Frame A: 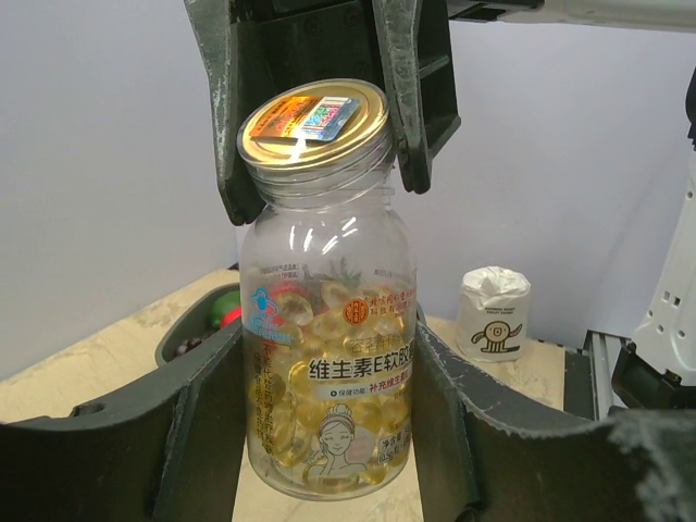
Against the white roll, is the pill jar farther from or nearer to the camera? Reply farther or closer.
closer

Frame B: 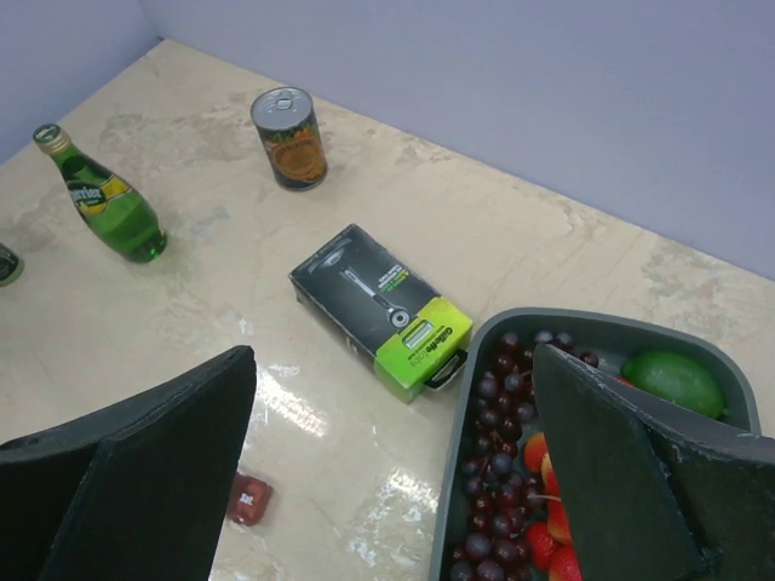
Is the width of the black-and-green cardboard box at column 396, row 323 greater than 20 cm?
no

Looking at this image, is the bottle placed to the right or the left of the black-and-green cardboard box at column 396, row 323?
left

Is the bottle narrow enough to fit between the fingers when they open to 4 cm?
no

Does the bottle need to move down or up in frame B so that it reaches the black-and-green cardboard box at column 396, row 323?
down

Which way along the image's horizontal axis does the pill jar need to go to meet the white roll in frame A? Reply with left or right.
right

